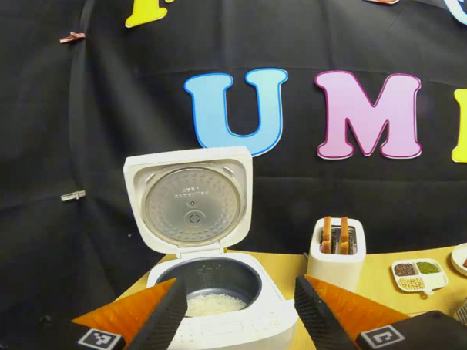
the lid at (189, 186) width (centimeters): 23.6
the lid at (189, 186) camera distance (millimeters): 446
